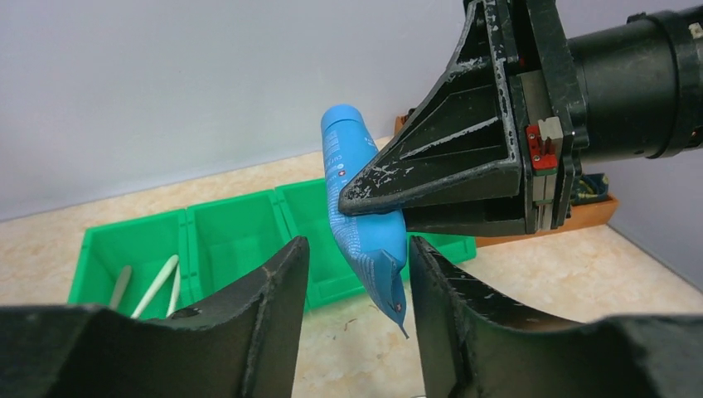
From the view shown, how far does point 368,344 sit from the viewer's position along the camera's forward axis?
0.43m

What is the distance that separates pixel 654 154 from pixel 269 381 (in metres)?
0.17

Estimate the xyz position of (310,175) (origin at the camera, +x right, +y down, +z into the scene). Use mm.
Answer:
(-89, -45, 682)

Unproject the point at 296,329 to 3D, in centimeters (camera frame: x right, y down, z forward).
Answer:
(-2.0, 4.2, 11.5)

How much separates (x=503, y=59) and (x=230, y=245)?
1.571 feet

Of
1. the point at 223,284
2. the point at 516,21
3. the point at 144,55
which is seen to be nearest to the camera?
the point at 516,21

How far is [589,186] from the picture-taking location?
23.62 inches

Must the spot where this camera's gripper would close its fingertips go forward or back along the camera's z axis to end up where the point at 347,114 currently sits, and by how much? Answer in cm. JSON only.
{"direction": "forward", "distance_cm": 6.6}

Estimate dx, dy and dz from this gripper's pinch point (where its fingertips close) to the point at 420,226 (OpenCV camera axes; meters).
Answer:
(0.031, -0.006, 0.024)

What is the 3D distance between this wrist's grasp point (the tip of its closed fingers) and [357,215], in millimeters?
20

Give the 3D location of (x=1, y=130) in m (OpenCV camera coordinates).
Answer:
(-0.519, -0.100, 0.517)

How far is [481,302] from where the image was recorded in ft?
0.26

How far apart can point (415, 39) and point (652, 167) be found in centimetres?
46.5

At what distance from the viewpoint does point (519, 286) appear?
0.50m

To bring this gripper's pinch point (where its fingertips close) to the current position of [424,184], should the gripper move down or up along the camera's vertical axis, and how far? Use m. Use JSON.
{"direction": "up", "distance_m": 0.025}

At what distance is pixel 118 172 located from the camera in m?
0.62

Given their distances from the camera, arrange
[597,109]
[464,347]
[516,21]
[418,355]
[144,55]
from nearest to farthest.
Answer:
[464,347]
[597,109]
[516,21]
[418,355]
[144,55]

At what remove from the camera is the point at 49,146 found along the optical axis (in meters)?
0.55

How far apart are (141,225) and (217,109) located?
0.832ft

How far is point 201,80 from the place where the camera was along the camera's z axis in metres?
0.59

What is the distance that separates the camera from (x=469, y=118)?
15.9 centimetres

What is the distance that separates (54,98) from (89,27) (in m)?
0.12

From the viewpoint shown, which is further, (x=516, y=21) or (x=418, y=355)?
(x=418, y=355)

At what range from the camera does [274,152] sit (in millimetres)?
724

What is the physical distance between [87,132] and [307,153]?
37.1 cm

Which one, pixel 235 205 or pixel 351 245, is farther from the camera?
pixel 235 205

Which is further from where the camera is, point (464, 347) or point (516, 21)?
point (516, 21)
